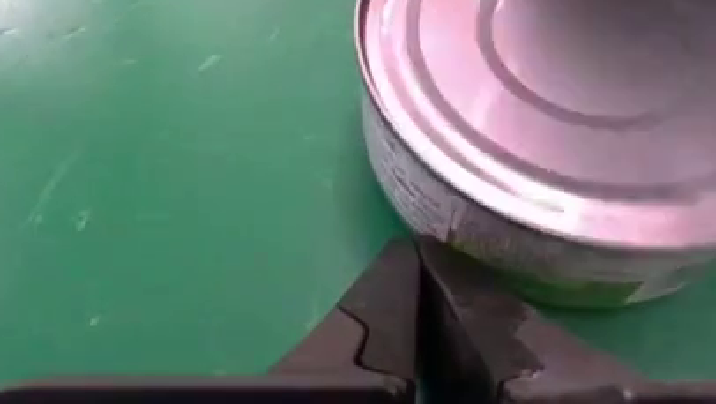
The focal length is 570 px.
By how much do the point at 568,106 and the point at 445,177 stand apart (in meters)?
0.025

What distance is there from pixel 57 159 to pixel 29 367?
0.044 metres

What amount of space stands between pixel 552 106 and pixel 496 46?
0.015 m

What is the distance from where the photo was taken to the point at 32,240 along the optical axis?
11.1 cm

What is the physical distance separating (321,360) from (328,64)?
8.8 cm

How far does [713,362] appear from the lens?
0.098 meters

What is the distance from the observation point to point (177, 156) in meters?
0.121

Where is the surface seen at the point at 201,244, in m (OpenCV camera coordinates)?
(-0.029, 0.008, 0.108)

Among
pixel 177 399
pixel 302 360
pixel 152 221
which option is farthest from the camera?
pixel 152 221

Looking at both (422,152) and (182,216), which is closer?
(422,152)

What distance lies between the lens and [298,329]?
0.099m

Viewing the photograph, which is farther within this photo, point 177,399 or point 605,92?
point 605,92

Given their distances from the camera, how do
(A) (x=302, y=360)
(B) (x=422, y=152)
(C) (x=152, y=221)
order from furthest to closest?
(C) (x=152, y=221) → (B) (x=422, y=152) → (A) (x=302, y=360)

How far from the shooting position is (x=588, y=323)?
0.335 feet

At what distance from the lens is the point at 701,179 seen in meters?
0.087

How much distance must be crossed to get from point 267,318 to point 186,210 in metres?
0.029

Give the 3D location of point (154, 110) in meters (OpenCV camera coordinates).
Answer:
(-0.046, -0.021, 0.128)

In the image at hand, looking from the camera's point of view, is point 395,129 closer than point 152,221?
Yes

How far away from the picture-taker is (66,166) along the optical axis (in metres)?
0.120

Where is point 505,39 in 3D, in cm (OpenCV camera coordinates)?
(2.6, -2.9, 9.8)

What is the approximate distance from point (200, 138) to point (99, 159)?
0.021 meters

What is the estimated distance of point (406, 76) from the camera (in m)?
0.096

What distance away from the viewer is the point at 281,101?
129 mm
